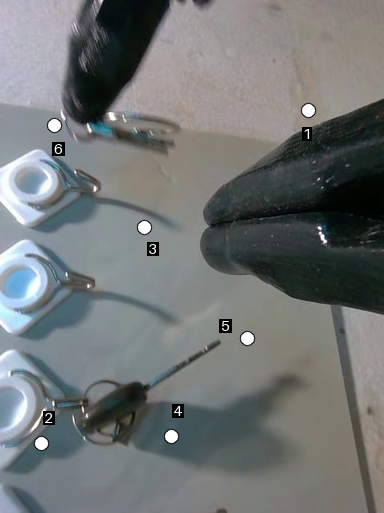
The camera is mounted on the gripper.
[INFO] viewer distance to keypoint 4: 16 centimeters.
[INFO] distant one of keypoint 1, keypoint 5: Keypoint 1.
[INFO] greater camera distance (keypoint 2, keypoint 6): Keypoint 6.
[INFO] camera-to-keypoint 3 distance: 20 centimeters.
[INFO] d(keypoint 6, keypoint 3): 9 centimeters.
